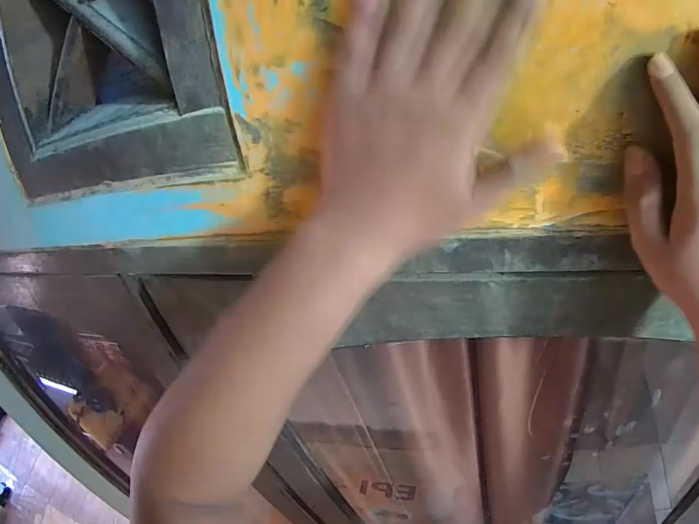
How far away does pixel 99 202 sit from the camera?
1.208ft

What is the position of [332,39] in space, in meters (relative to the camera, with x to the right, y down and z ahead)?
(-0.015, -0.117, 0.223)

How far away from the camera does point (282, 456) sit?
58.8 centimetres

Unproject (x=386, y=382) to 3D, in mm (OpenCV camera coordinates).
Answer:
(55, 193, 712)

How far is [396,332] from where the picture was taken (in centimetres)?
37.5

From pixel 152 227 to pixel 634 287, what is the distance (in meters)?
0.386

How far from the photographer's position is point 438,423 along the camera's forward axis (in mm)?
788

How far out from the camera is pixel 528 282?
0.308 metres

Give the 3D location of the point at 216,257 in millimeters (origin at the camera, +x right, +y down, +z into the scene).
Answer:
(-111, -3, 365)

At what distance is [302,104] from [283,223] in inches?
3.48

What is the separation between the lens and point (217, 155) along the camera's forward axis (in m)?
0.301

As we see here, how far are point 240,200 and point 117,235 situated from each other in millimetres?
155

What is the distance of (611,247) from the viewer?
10.25 inches

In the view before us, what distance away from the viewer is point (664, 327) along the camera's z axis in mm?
300

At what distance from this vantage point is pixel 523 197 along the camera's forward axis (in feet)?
0.841
